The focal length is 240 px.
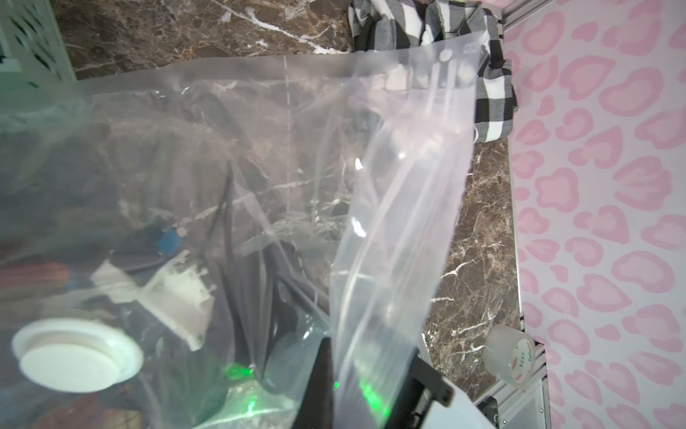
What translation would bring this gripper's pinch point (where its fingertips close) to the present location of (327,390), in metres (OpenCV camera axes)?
(-0.003, -0.004, -0.028)

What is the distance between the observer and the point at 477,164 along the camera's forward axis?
472 millimetres

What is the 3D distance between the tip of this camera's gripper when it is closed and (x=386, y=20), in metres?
0.357

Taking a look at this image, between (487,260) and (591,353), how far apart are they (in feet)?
1.048

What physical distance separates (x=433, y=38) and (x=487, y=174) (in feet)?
0.876

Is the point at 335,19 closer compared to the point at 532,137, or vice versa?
the point at 335,19

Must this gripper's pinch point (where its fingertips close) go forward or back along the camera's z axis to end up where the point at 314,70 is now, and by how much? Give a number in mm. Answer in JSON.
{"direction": "forward", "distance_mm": 208}

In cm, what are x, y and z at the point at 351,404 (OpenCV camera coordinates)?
(0.4, 5.2, 7.0)

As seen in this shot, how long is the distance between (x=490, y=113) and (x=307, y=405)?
510 mm

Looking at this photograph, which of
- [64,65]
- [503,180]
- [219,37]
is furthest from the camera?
[503,180]

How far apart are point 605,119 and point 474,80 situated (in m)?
0.286

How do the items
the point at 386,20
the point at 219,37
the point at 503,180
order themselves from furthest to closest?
the point at 503,180
the point at 386,20
the point at 219,37

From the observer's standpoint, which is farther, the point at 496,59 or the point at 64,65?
the point at 496,59

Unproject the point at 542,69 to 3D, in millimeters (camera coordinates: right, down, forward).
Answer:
(444, -291, 518)

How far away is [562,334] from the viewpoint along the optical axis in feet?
1.849

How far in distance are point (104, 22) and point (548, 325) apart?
2.999ft

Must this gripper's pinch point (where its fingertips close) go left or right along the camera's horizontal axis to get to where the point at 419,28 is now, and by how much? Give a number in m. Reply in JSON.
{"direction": "right", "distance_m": 0.124}

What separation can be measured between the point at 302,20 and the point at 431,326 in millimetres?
471

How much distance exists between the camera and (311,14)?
1.008 ft

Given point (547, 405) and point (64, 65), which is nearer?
point (64, 65)

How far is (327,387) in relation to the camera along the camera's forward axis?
6.8 centimetres

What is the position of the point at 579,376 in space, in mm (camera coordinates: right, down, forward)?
(555, 350, 548)

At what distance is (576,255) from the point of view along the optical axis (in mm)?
522

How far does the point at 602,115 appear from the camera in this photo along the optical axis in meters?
0.455

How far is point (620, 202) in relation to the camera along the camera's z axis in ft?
1.491

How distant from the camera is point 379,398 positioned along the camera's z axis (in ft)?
0.516

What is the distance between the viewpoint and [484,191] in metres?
0.481
